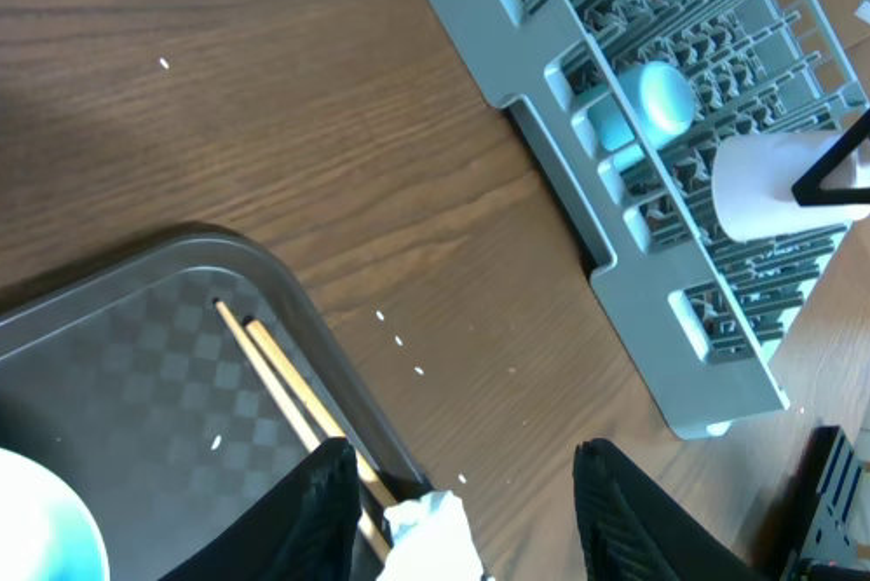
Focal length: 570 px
Prompt: How far ahead of the fingertips is the light-blue cup at (654, 84), measured along the gripper's pointing direction? (Unit: millimeters) Number only.
Response: 349

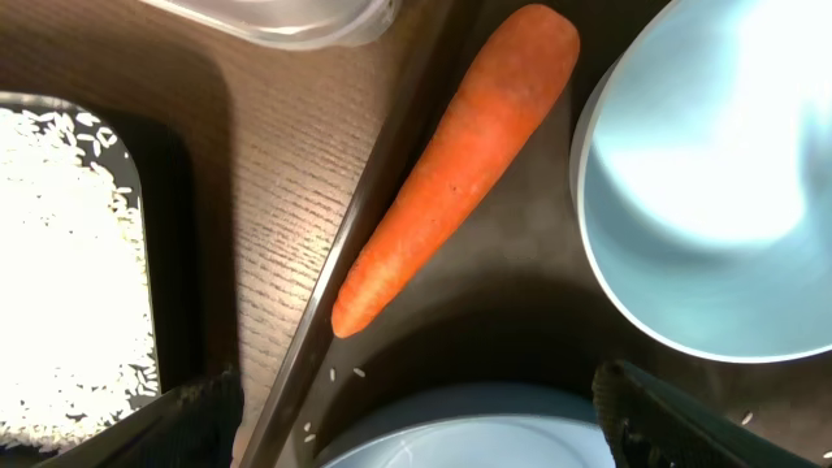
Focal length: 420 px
Prompt: How far ahead of the fingertips is the light-blue cup at (703, 142), measured along the gripper's pointing direction? (Unit: millimeters) Number only.
Response: 87

